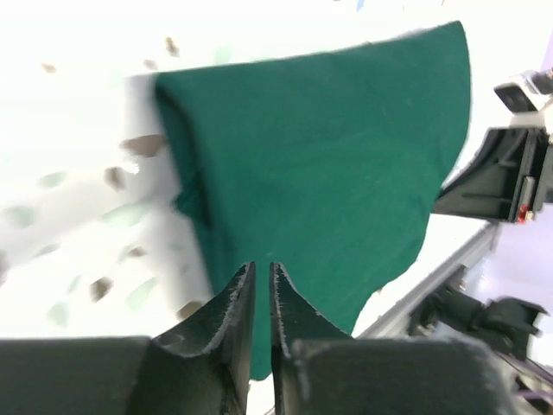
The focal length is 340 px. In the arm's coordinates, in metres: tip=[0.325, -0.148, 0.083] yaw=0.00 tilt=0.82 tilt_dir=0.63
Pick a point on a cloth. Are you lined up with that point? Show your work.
Cloth: pixel (314, 159)
Going straight down, the gripper lands at: (187, 216)
Gap right in the picture ≈ 0.080 m
Gap up in the picture ≈ 0.027 m
Picture right, in the arm's axes = (cos(yaw), sin(yaw)) = (cos(0.00), sin(0.00)) = (1.000, 0.000)
Picture up, in the arm's axes = (-sin(yaw), cos(yaw)) = (0.000, 1.000)
Move = gap right * picture right + gap up * picture up = 0.080 * (1.000, 0.000) + 0.027 * (0.000, 1.000) = (0.080, 0.027) m
Goal = tip + move = (0.325, -0.148) + (0.080, 0.027) = (0.405, -0.121) m
Length of the move = sqrt(0.080^2 + 0.027^2) = 0.084 m
Lined up (within 0.02 m)? 0.084 >= 0.02, so no
